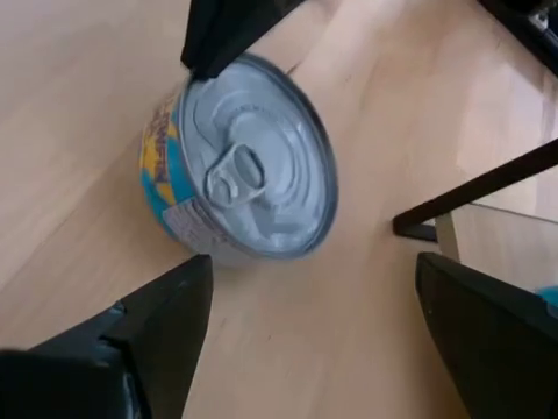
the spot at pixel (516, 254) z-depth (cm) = 22
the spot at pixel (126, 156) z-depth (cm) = 18
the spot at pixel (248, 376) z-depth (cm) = 17
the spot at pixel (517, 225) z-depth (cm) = 23
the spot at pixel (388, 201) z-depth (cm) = 25
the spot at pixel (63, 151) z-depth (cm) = 17
